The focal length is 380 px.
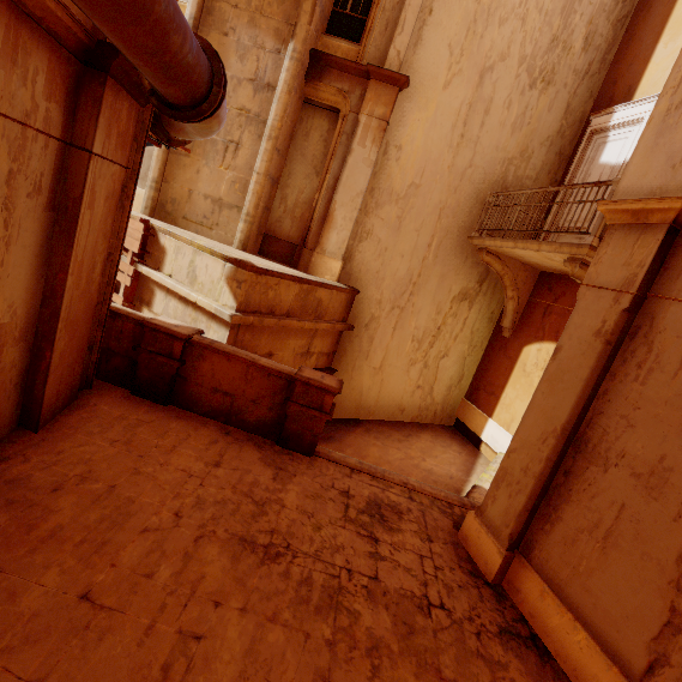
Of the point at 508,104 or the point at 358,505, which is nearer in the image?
the point at 358,505

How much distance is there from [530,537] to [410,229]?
7.19m

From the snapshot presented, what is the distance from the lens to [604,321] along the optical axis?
4.07 m

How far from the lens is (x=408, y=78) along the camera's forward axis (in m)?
8.27

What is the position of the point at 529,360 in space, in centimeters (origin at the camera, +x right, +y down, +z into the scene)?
(458, 46, 918)

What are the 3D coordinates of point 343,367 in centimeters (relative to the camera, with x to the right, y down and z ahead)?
(8, 70, 1018)

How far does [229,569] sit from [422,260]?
319 inches

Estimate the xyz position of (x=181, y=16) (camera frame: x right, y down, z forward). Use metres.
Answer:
(-1.06, -2.18, 2.61)

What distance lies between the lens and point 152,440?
5.04m

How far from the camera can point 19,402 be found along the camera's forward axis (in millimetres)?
4376

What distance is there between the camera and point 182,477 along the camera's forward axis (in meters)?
4.55

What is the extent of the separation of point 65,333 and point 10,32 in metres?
2.79

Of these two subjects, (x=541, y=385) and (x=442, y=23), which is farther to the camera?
(x=442, y=23)

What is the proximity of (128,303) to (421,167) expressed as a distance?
730cm

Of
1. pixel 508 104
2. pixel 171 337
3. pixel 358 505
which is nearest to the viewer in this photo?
pixel 358 505

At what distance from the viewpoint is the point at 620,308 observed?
13.0 ft

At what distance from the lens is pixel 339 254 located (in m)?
9.23

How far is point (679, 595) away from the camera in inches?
120

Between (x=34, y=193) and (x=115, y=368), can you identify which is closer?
(x=34, y=193)

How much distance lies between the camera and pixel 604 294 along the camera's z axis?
13.6 feet

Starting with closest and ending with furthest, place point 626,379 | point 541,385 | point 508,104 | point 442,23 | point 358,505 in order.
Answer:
point 626,379, point 541,385, point 358,505, point 442,23, point 508,104

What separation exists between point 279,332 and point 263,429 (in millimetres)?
2476

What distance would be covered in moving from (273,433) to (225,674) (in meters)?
3.40
